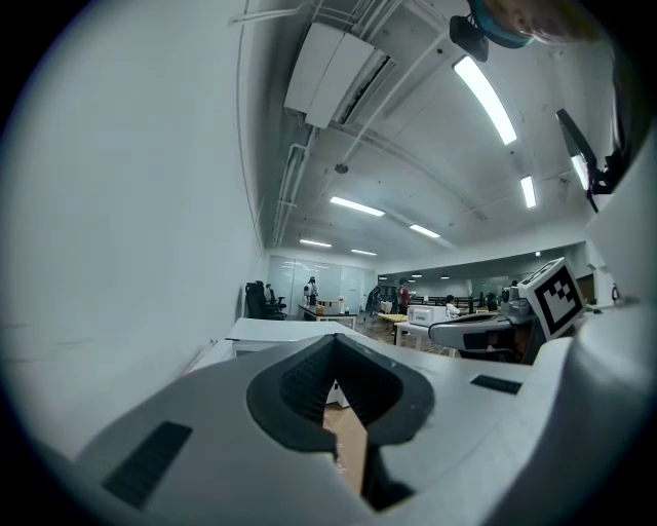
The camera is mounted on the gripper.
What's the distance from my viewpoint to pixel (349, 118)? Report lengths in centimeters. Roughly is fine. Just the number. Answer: 127
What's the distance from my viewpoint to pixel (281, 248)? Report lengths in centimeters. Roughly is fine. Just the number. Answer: 550
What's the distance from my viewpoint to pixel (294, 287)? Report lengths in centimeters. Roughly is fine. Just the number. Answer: 540
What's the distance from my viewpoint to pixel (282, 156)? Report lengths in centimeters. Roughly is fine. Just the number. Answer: 256
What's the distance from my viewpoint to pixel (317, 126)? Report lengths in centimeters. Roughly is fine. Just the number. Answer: 135
